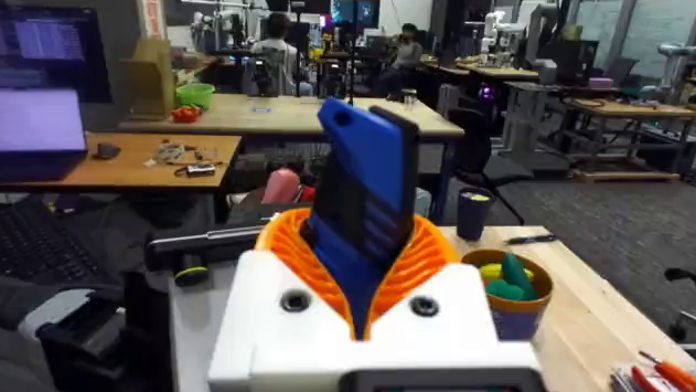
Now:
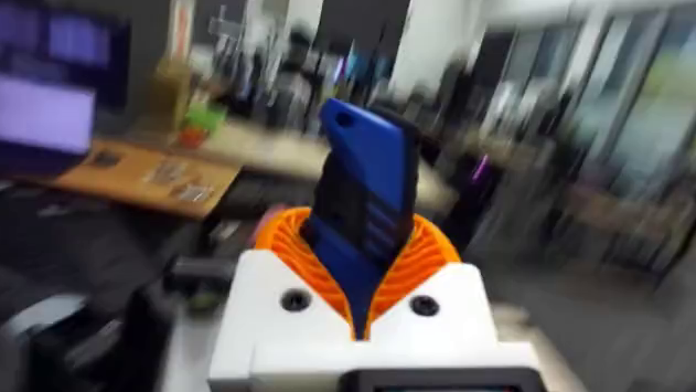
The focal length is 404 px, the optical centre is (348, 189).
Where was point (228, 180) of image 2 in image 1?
[231, 151]
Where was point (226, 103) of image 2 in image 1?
[215, 70]
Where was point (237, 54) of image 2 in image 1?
[216, 20]
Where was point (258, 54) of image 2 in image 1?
[236, 15]
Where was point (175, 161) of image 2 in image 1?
[175, 142]
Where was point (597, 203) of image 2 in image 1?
[608, 107]
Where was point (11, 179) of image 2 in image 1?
[23, 188]
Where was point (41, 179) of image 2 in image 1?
[49, 181]
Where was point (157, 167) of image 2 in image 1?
[157, 150]
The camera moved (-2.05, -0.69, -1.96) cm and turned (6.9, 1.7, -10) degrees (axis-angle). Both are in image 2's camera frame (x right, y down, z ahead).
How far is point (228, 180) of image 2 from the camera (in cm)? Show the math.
In image 1: (231, 151)
Lens distortion: small
With the camera's turn undone = (231, 151) rotated by (-6.9, -1.7, 10) degrees = (223, 179)
Parallax in x = 223 - 228 = -5 px, too small to triangulate
Estimated depth: about 177.7 cm
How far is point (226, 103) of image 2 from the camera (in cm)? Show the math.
In image 1: (215, 70)
Lens distortion: small
With the camera's turn undone = (215, 70) rotated by (-6.9, -1.7, 10) degrees = (224, 99)
Parallax in y = 99 - 103 = -4 px, too small to triangulate
Estimated depth: about 373.5 cm
